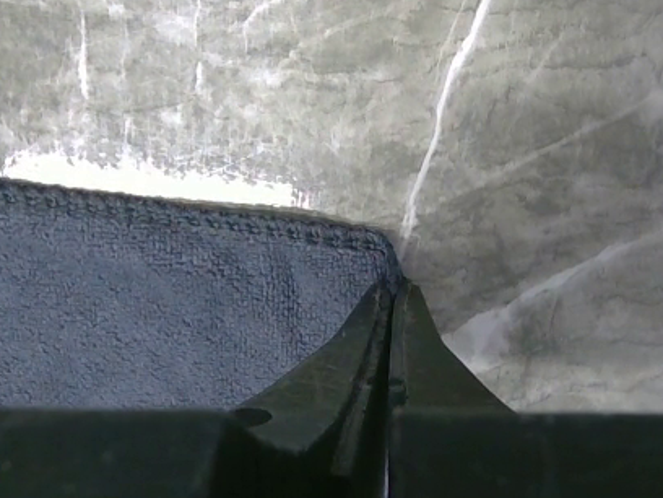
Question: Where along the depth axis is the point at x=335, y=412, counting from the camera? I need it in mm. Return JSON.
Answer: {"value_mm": 78}

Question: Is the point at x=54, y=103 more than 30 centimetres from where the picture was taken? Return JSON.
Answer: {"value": false}

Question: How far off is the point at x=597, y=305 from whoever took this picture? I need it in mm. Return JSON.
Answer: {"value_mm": 144}

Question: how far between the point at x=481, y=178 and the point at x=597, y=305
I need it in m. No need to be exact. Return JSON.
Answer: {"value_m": 0.04}

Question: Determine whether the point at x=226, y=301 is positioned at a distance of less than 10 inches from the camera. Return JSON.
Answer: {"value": true}

